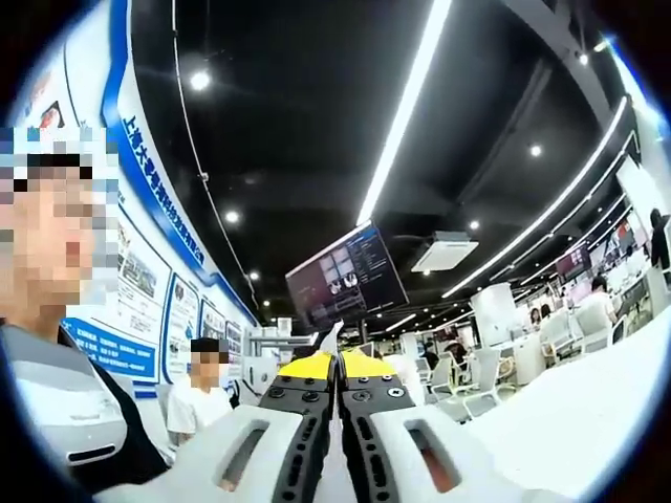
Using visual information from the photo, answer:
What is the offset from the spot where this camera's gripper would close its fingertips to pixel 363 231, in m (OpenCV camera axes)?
(0.098, -0.151, 0.748)

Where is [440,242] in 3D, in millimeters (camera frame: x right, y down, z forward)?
(1528, -180, 2958)

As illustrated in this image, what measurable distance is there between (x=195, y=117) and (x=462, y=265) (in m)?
5.245

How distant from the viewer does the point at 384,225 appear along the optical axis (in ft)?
10.451

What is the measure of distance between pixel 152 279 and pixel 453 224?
12.928ft

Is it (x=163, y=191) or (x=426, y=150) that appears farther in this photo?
(x=426, y=150)

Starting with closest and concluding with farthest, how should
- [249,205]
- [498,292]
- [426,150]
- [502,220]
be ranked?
[426,150]
[249,205]
[502,220]
[498,292]

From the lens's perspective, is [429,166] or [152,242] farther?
[429,166]

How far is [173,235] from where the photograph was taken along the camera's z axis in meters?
1.739

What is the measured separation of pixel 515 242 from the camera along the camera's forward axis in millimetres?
3328

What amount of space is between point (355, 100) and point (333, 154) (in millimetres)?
651

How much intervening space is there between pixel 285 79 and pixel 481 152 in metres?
2.312

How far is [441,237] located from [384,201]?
1.073 metres

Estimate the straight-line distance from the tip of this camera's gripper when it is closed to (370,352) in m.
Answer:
0.703

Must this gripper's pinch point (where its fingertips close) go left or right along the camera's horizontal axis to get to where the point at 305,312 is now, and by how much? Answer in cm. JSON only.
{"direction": "left", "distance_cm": 16.7}

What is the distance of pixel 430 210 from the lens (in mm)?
2925

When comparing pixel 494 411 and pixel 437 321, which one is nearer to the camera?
pixel 494 411

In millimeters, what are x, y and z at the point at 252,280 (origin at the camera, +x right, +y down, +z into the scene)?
(-1702, 517, 4248)

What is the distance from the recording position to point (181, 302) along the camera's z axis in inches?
73.33

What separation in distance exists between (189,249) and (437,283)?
200.76 inches

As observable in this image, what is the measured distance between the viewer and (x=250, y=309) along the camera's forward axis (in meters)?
4.943

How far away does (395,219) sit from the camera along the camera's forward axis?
3066mm

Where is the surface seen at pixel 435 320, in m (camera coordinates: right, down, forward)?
(2.591, 1.697, 5.150)

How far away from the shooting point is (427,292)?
5305mm

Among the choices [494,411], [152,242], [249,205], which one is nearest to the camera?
[494,411]

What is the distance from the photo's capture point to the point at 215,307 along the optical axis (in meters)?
2.875

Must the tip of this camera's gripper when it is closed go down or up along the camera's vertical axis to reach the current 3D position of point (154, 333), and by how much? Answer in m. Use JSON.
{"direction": "down", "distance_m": 0.590}
